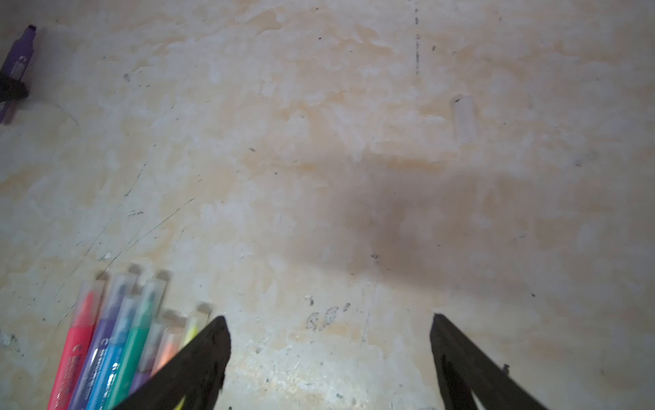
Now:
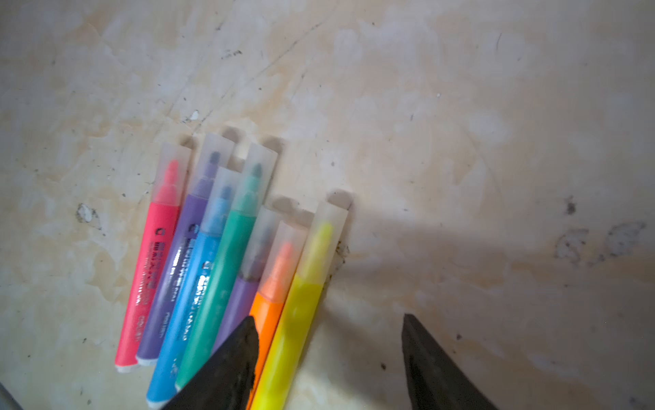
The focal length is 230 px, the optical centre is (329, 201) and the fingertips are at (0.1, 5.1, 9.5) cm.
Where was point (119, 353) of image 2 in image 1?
out of view
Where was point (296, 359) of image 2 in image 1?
out of view
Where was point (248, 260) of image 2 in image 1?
[143, 358]
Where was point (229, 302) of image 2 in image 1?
[130, 391]
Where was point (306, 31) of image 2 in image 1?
[185, 203]
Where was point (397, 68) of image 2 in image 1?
[235, 229]
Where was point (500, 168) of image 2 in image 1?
[283, 284]
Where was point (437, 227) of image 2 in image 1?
[255, 319]
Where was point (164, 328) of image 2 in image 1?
out of view
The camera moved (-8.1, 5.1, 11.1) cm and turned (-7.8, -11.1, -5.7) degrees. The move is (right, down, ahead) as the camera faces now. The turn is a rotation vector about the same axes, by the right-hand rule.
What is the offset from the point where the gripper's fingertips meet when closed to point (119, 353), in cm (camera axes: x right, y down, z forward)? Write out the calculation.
Same point in image 1: out of view, so can't triangulate
Depth by eye ~ 14.0 cm
Right of the camera ~ -12.9 cm
Down from the camera ~ 8.6 cm
From the fingertips = (right, down, depth) - fingertips = (-12.9, 8.6, 14.0) - (0.1, 5.1, 9.5) = (-13.0, 3.5, 4.5) cm
Between the fingers? no
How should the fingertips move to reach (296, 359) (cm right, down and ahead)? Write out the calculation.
Same point in image 1: out of view, so can't triangulate
Depth by eye ~ 11.4 cm
Right of the camera ~ -1.7 cm
Down from the camera ~ 7.3 cm
From the fingertips = (right, down, depth) - fingertips = (-1.7, 7.3, 11.4) - (0.1, 5.1, 9.5) = (-1.8, 2.2, 1.9) cm
Between the fingers? no
